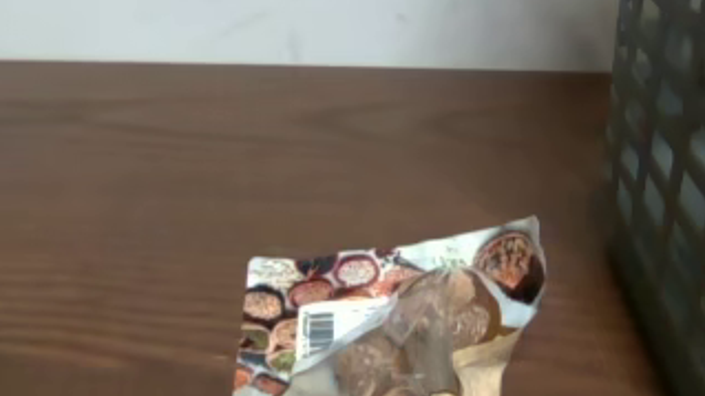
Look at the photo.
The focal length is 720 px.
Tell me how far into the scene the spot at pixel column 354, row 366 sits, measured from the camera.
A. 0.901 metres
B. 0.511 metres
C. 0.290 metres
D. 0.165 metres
C. 0.290 metres
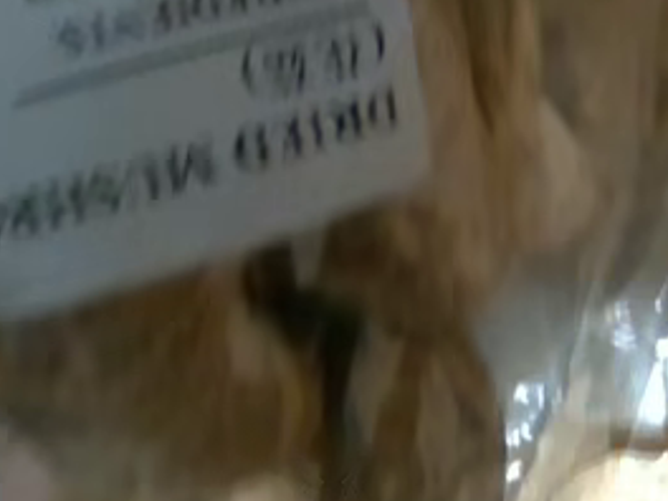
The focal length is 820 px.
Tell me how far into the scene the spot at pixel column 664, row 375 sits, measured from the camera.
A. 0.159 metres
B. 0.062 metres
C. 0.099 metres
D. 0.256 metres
C. 0.099 metres
